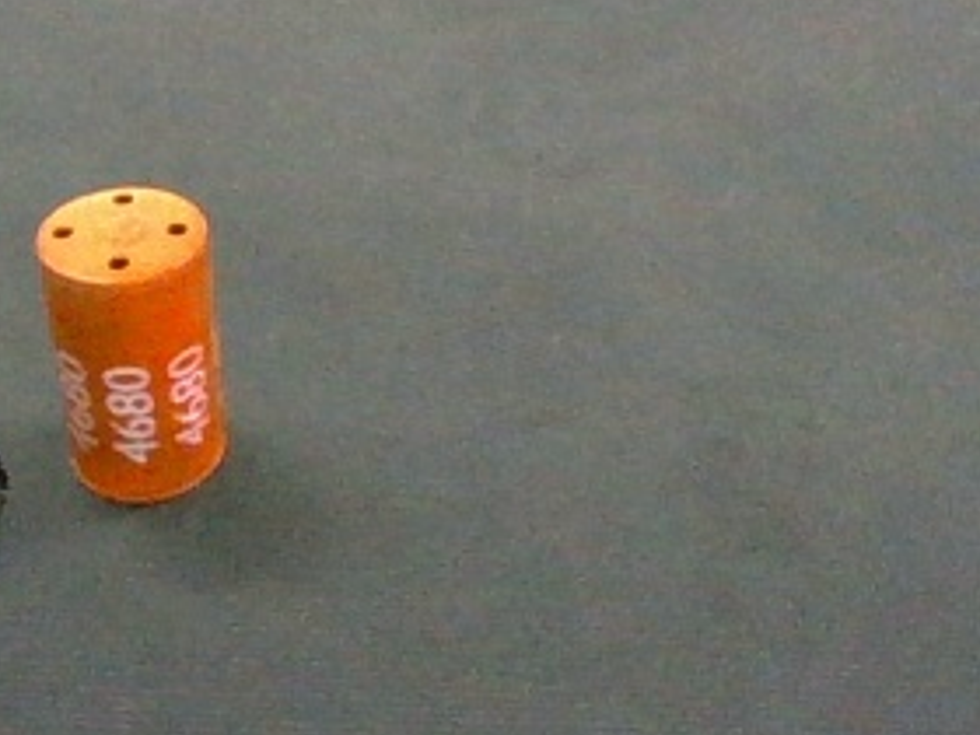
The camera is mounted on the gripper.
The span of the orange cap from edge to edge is 0.042 metres.
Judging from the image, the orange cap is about 0.091 metres long.
